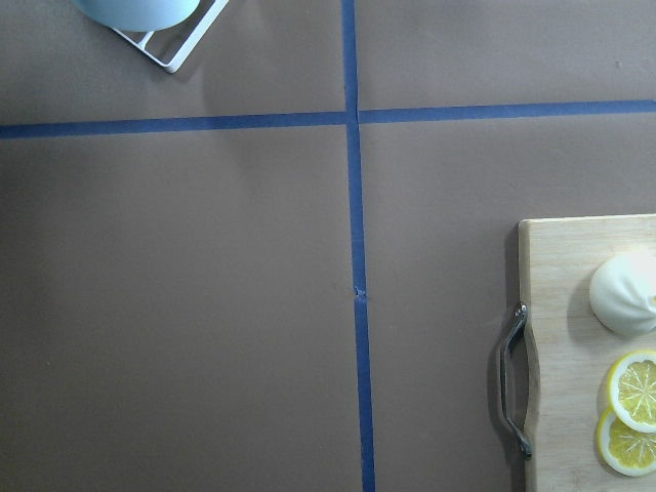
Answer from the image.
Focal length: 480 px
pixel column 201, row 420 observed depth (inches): 14
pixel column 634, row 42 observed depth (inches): 14
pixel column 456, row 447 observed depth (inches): 14
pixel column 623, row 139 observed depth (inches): 14
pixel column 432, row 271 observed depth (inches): 14
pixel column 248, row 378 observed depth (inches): 14
